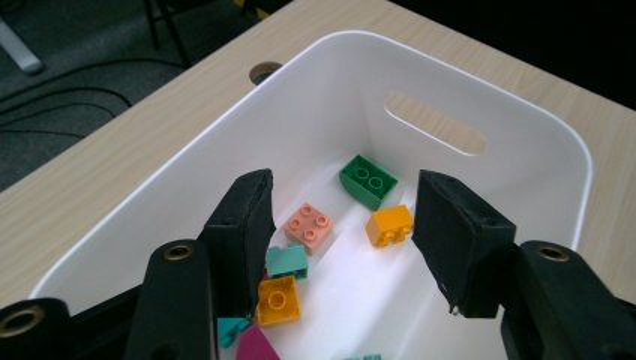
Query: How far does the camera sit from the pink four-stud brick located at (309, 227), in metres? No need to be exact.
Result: about 0.28 m
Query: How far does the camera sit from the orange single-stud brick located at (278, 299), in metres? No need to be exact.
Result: about 0.25 m
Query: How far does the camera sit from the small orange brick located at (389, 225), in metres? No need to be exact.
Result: about 0.27 m
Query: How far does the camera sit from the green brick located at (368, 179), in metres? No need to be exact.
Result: about 0.31 m
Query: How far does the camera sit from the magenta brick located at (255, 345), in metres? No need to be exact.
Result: about 0.22 m
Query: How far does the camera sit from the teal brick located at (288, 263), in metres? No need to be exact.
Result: about 0.25 m
